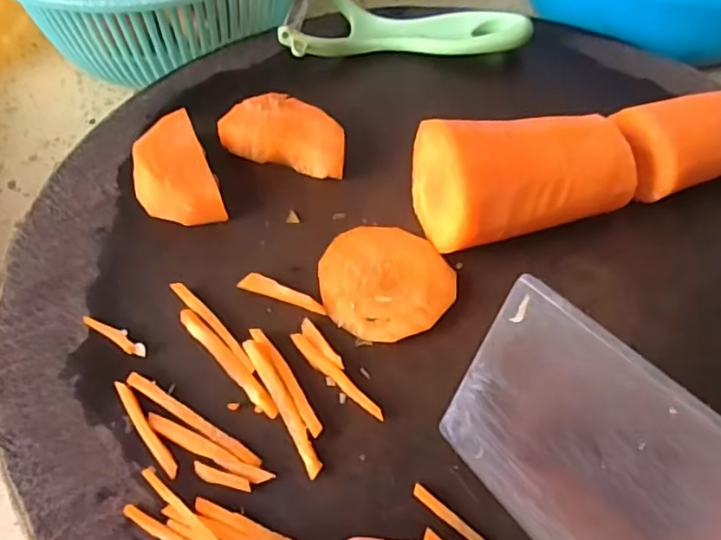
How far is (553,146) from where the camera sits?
0.213 m

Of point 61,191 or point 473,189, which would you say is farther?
point 61,191

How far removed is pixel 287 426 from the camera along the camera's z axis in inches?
7.29

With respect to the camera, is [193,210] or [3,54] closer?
[193,210]

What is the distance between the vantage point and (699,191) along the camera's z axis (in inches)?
9.96

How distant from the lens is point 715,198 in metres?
0.251

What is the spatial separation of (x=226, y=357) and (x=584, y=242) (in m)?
0.144

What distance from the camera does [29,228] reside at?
238 millimetres

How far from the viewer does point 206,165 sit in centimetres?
24.3

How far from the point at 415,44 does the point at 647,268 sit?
162 millimetres

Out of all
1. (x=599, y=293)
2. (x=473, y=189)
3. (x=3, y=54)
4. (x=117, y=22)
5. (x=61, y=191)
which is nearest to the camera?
(x=473, y=189)

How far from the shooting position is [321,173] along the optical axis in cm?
25.5

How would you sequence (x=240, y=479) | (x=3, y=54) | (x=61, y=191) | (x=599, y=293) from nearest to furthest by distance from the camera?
(x=240, y=479) → (x=599, y=293) → (x=61, y=191) → (x=3, y=54)

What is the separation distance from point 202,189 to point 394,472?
0.128m

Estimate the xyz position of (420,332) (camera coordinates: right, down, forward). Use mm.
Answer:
(21, 22, 207)

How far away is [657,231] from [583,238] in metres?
0.029

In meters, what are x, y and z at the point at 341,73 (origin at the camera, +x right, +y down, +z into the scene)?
(-0.010, -0.101, 0.307)

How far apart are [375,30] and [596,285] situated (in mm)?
177

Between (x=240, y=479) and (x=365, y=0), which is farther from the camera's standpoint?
(x=365, y=0)

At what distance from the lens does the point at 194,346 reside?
0.204m

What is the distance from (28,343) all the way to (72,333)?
0.016 metres

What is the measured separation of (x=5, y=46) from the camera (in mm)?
374

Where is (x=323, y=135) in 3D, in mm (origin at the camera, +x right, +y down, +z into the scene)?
(-16, -57, 254)
